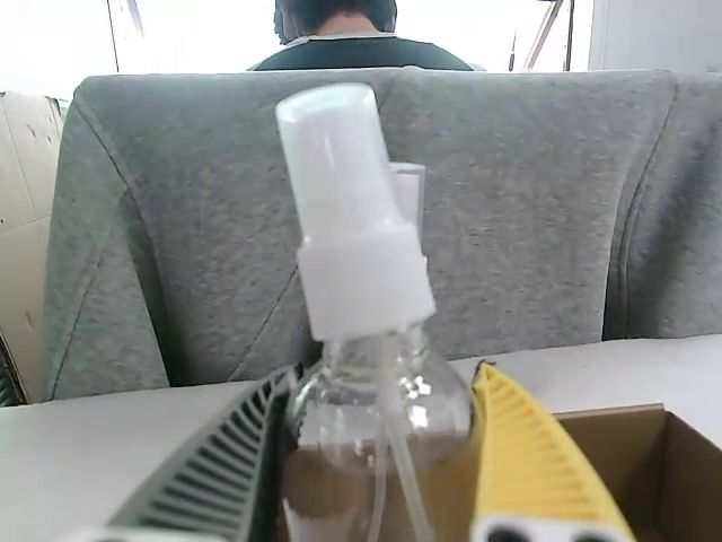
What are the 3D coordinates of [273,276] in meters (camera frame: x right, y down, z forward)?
(-0.054, 0.007, 0.353)

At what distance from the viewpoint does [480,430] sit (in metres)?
0.090

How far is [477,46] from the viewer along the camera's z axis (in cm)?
234.9

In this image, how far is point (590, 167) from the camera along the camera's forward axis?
367 millimetres

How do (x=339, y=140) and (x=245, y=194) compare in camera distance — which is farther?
(x=245, y=194)

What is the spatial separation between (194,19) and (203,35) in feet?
0.227

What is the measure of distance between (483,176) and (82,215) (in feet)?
0.887

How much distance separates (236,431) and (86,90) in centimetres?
30.1

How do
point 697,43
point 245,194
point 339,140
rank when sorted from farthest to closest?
point 697,43 > point 245,194 > point 339,140

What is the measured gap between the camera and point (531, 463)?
82 mm

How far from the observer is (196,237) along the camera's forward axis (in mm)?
351

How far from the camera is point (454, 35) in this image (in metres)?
2.345

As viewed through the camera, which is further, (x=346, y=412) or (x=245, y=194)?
(x=245, y=194)

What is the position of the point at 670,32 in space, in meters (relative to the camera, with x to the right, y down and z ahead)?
(1.268, -0.926, 2.032)

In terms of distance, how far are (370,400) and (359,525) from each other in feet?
0.073

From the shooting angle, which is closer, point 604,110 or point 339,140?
point 339,140

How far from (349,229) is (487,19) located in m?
2.548

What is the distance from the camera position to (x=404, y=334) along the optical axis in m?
0.089

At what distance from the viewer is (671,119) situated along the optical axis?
35.7cm

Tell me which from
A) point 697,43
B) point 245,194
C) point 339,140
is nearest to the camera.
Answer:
point 339,140

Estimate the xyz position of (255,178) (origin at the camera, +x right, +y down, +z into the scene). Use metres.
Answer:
(-0.064, -0.058, 0.343)

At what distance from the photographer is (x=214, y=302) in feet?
1.191

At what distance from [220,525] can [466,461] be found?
1.62 inches
